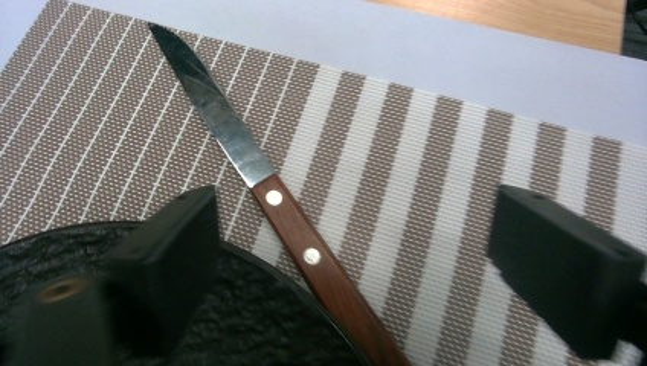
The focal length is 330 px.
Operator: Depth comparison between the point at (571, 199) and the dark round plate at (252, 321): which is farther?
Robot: It would be the point at (571, 199).
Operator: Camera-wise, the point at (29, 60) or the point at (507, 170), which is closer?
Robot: The point at (507, 170) is nearer the lens.
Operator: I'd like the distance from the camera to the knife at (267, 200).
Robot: Depth: 13 cm.
